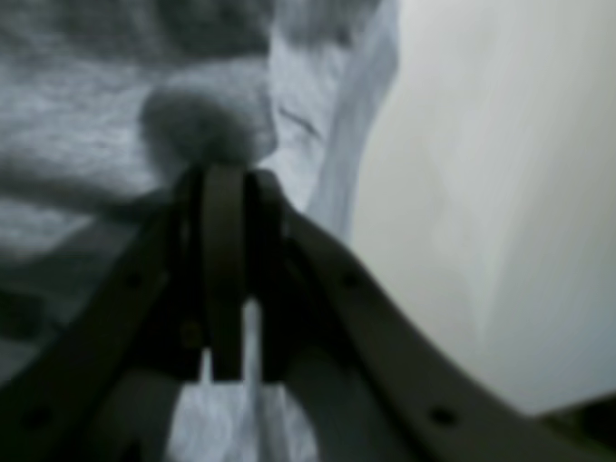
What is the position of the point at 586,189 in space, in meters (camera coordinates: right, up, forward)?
(0.187, 0.028, 0.364)

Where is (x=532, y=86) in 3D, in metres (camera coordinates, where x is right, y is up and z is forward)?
(0.127, 0.083, 0.306)

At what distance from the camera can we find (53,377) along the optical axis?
5.9 centimetres

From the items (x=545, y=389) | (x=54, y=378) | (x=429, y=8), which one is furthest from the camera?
(x=545, y=389)

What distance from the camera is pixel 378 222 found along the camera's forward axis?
0.764 ft

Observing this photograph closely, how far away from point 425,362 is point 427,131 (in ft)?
0.646

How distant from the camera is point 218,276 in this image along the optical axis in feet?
0.305

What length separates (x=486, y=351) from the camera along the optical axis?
0.308 meters

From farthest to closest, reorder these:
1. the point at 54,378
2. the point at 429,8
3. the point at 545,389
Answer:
the point at 545,389 → the point at 429,8 → the point at 54,378

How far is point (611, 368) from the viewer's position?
16.89 inches

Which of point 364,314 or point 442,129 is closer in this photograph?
point 364,314

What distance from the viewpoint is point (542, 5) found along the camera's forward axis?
30.2 cm

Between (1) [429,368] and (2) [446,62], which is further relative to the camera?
(2) [446,62]

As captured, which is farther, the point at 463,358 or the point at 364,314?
the point at 463,358

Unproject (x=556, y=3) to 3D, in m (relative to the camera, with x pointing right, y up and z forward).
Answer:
(0.142, 0.132, 0.312)

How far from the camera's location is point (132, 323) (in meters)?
0.070

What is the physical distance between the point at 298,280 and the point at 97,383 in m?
0.040

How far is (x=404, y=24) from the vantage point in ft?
0.751

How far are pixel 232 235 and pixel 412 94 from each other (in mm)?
168

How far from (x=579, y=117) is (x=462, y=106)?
127 millimetres

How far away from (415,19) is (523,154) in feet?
0.387

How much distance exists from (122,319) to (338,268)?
37 millimetres

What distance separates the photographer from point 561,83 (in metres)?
0.325
